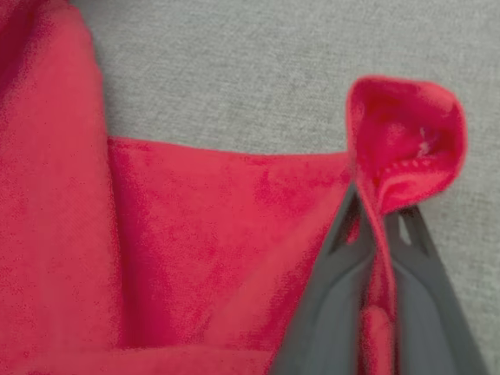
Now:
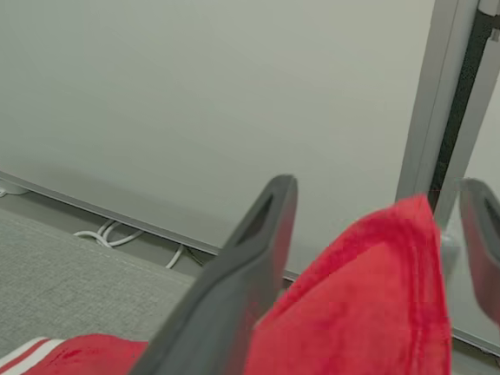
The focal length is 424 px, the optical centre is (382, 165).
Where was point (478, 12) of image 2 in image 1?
out of view
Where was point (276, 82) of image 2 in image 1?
out of view
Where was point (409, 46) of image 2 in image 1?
out of view
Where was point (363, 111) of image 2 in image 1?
out of view
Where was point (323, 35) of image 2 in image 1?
out of view
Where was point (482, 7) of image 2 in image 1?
out of view
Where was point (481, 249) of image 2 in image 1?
on the gripper
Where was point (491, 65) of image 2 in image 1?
out of view
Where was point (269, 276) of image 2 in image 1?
on the gripper
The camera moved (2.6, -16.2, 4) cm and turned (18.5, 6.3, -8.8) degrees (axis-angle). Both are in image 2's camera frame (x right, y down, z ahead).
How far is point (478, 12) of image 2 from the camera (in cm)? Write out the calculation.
In image 1: out of view, so can't triangulate
Depth by eye ≈ 34.7 cm
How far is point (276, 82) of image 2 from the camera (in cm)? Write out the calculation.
In image 1: out of view, so can't triangulate
Depth by eye ≈ 43.0 cm
